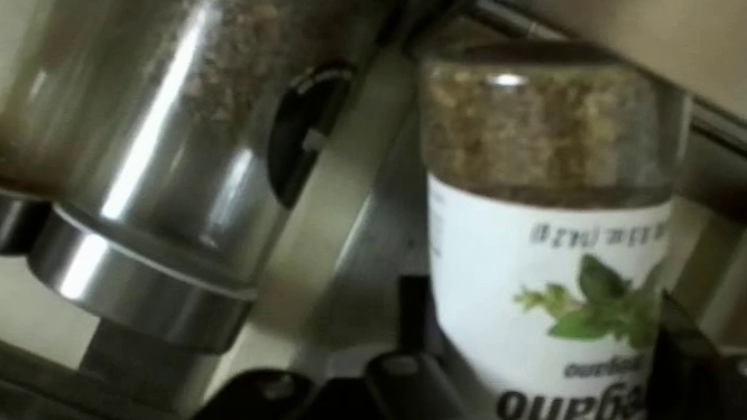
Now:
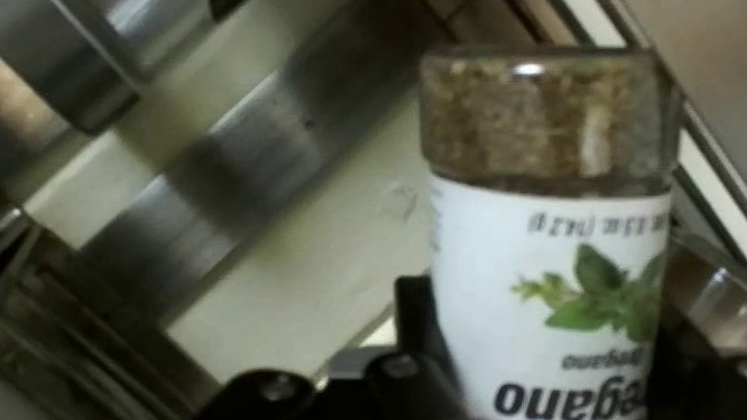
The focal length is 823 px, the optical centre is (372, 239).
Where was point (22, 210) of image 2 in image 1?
hidden
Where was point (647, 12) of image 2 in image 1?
[665, 63]
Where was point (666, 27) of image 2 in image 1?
[690, 66]
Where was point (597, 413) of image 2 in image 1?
moved
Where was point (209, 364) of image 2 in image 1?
out of view
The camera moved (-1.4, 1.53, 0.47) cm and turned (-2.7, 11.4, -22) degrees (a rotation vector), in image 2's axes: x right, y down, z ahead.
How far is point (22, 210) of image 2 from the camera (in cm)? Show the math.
In image 1: hidden, so can't triangulate
Depth by eye ≈ 18.6 cm
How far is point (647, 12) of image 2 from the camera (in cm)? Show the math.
In image 1: (665, 63)
Lens distortion: small
Corrected for the turn = (665, 63) rotated by (2.7, -11.4, 22) degrees = (544, 121)
Disparity in y = 121 - 12 = 109 px
Pixels from centre = 121 - 239 = -118 px
Depth = (focal length · move down - pixels from centre · move ahead) / disparity = (823 · 1.53 - (-118) · 0.47) / 109 = (1259.19 - (-55.46)) / 109 = 1314.65 / 109 = 12.1 cm
